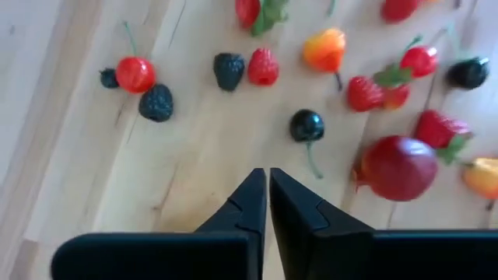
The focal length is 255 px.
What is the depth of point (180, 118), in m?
0.19
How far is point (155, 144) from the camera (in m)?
0.19
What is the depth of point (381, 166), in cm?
17.3
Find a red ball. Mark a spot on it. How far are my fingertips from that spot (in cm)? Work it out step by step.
Where the fingertips would meet: pixel (271, 182), depth ≈ 10.9 cm
Red ball: pixel (398, 167), depth ≈ 16.8 cm
Ahead = object depth - fingertip depth = 16.8 - 10.9 = 5.9 cm
Right of the fingertips ≈ 9.0 cm
Down from the fingertips ≈ 0.0 cm
Total distance = √(ahead² + right² + down²) = √(5.9² + 9.0² + 0.0²) = 10.8 cm
